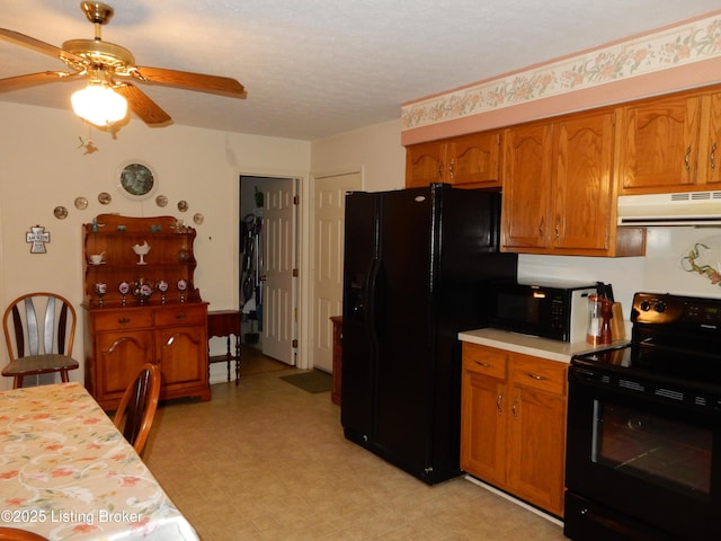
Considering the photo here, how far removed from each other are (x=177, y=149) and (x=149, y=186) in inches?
16.7

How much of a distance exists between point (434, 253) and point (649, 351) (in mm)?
1175

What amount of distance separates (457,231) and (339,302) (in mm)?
2321

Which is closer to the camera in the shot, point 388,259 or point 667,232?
point 667,232

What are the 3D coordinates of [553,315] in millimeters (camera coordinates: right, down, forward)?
(1023, 236, 2814)

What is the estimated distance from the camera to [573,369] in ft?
8.14

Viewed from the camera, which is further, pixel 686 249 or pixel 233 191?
pixel 233 191

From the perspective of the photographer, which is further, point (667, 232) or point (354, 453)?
point (354, 453)

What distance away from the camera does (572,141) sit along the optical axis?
2818 mm

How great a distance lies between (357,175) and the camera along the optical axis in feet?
16.0

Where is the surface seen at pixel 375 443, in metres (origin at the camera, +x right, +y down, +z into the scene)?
(0.10, 1.10, 3.39)

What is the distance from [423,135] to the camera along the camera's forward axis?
370 centimetres

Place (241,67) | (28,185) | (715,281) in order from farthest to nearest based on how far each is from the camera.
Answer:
1. (28,185)
2. (241,67)
3. (715,281)

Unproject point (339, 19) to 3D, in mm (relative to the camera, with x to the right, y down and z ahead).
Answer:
(-92, -1108, 2350)

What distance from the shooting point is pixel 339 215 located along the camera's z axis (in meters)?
5.12

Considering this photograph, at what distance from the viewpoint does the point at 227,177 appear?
5.03m

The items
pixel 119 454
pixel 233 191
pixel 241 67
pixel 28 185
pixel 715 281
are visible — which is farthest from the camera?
pixel 233 191

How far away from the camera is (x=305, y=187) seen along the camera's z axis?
552 cm

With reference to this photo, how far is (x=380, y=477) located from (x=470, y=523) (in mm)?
661

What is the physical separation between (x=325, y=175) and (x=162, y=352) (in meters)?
2.26

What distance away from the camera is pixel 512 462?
2822 millimetres

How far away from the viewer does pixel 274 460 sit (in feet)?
11.1

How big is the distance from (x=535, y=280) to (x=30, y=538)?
2.93 meters
